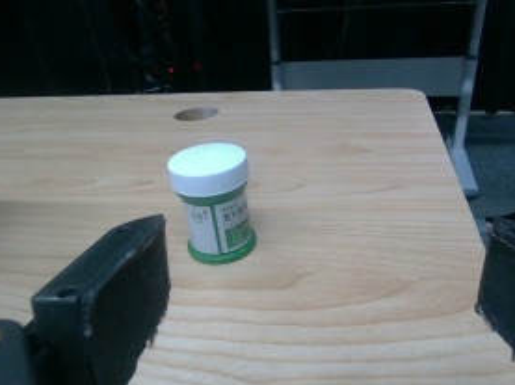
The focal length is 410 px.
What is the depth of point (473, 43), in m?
1.370
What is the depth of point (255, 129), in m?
0.394
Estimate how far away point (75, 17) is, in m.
1.609
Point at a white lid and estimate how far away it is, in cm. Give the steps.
Pixel: (209, 170)
Edge pixels: (171, 177), (246, 162)
Size in the image = sqrt((246 - 171)**2 + (177 - 162)**2) = 76 px
Physical size ~ 3.7 cm
Depth = focal length * physical size / size in the image = 410 * 3.7 / 76 = 20.0 cm
